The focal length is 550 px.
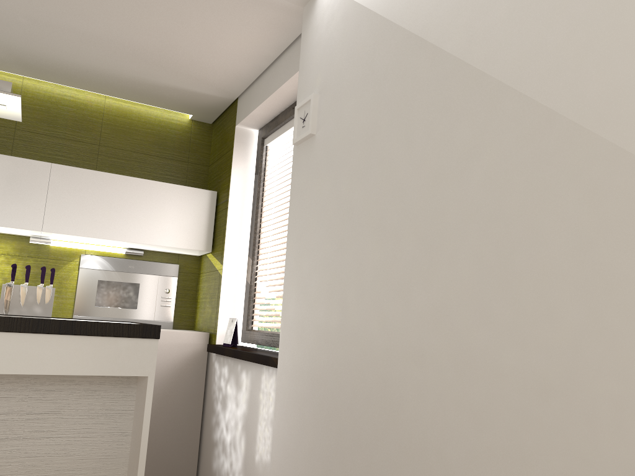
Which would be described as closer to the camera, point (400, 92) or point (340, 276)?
point (400, 92)

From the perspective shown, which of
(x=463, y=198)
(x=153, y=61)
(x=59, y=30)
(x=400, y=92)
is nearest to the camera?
(x=463, y=198)

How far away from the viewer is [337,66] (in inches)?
87.4

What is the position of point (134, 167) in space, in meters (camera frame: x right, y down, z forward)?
(-1.31, -0.51, 3.95)

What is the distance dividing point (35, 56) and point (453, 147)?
9.43ft

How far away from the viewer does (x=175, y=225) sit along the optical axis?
371 centimetres

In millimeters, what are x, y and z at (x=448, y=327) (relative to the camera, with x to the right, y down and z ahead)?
(343, 235, 1439)

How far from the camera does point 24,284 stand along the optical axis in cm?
341

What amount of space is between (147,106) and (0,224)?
1.35m

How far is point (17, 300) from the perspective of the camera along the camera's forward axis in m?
3.38

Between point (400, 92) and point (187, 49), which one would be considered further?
point (187, 49)

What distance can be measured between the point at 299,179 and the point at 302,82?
47 cm

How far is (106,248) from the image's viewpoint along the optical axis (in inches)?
148

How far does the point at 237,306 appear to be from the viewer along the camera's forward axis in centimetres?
361

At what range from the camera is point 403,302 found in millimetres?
1627

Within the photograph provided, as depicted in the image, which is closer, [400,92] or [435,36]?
[435,36]

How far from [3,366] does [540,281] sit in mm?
1743

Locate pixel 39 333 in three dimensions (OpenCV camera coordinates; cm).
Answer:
(-98, 34, 194)

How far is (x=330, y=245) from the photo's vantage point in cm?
208

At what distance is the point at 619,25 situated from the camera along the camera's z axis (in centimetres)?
111

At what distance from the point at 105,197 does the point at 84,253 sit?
18.8 inches

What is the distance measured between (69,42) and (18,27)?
0.26 meters

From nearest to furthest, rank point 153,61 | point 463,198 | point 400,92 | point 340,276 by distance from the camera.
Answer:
point 463,198 → point 400,92 → point 340,276 → point 153,61
